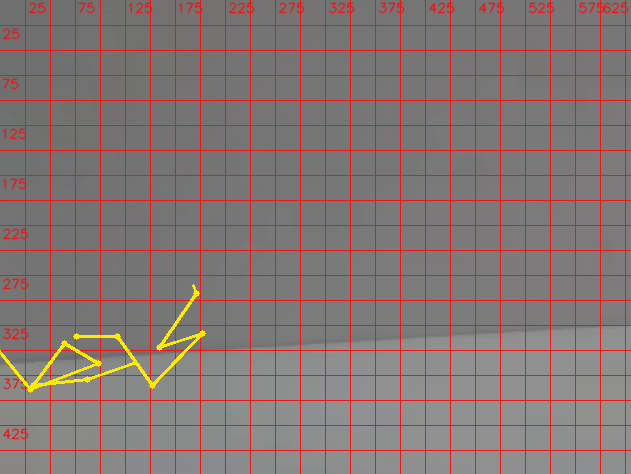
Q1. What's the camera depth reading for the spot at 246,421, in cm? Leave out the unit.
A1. 45.5

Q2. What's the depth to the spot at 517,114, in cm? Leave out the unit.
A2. 48.7

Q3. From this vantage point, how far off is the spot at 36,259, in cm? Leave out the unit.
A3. 52.9

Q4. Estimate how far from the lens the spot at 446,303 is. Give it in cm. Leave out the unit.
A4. 52.0

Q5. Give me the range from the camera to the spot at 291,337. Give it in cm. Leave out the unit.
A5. 53.2

